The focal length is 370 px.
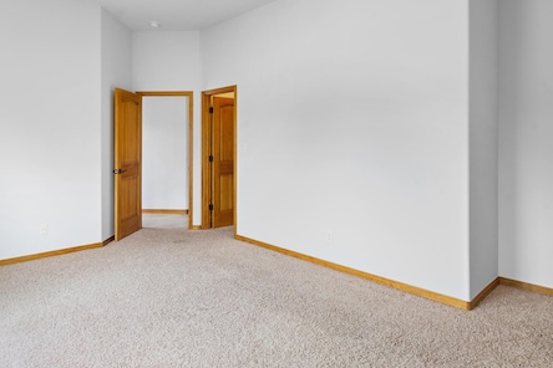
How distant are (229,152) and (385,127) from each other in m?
2.93

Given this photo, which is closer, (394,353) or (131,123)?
(394,353)

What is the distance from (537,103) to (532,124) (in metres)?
0.18

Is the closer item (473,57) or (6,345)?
(6,345)

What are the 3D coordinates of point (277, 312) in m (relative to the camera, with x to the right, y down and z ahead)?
(0.00, 0.93, 2.77)

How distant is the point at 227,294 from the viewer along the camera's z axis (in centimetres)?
310

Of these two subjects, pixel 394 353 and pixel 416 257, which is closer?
pixel 394 353

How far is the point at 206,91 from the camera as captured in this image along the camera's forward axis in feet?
16.9

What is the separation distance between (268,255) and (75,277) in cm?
192

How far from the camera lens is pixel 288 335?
96.5 inches

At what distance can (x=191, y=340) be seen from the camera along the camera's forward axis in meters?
2.38

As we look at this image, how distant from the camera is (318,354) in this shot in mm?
2228

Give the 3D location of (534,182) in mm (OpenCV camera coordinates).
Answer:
(2163, -24, 3125)

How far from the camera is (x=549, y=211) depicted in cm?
309

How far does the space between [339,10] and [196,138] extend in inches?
109

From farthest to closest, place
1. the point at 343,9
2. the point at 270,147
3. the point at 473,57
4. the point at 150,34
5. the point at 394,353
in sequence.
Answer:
1. the point at 150,34
2. the point at 270,147
3. the point at 343,9
4. the point at 473,57
5. the point at 394,353

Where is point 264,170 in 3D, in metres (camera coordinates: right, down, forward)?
(-0.15, -0.17, 4.46)

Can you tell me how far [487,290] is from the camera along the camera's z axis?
10.3 ft

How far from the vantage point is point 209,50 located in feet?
16.5

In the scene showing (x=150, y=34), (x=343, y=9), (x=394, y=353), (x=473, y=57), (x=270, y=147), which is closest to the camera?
(x=394, y=353)

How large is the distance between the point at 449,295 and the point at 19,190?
4178mm

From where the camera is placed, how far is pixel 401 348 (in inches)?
90.6

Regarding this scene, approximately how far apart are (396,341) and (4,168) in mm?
3913
